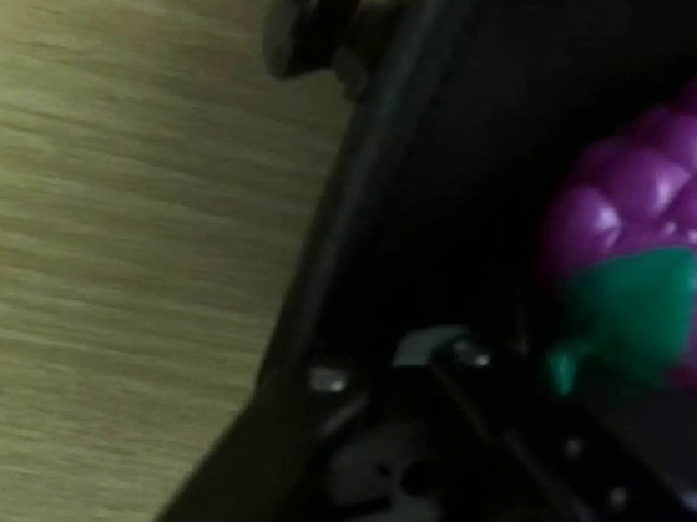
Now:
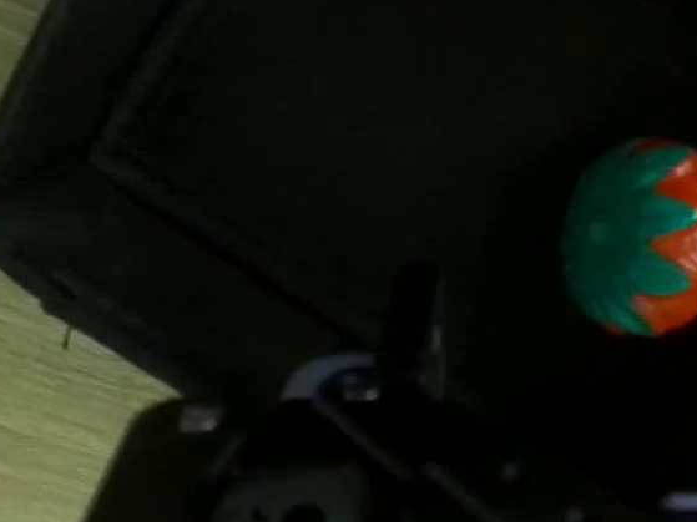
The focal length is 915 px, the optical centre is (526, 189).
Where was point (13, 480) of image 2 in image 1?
out of view
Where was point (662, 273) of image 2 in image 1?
out of view
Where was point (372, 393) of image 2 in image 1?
on the gripper
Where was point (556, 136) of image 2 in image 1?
out of view
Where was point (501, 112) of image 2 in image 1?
out of view
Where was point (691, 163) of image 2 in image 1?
out of view
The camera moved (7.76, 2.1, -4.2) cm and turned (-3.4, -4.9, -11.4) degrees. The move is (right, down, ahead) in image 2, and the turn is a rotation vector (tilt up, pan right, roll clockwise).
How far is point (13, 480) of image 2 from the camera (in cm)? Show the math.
Same point in image 1: out of view, so can't triangulate
Depth by eye ≈ 26.7 cm
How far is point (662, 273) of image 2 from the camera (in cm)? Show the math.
Same point in image 1: out of view, so can't triangulate
Depth by eye ≈ 19.9 cm
